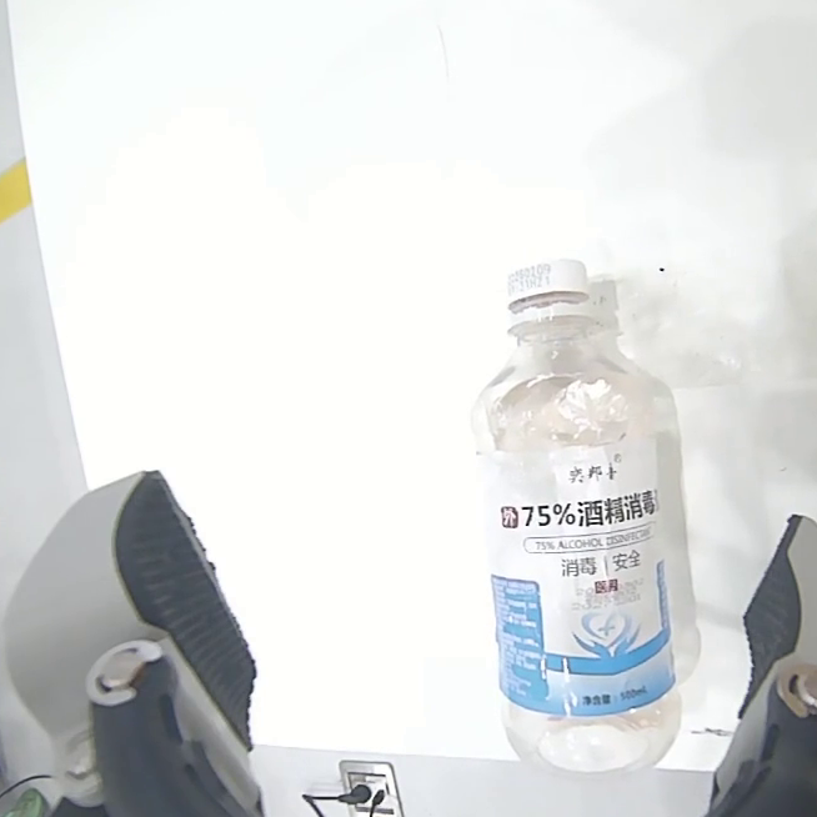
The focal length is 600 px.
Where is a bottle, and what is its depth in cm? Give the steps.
Position in the image: (575, 434)
Edge pixels: (559, 260), (609, 771)
Size in pixels = √((609 - 559)² + (771 - 260)²) = 513 px
True size ≈ 17.3 cm
Distance from the camera = focal length · true size / size in pixels = 600 · 17.3 / 513 = 20.2 cm
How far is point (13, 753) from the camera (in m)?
1.464
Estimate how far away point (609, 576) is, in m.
0.193
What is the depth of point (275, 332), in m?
0.296
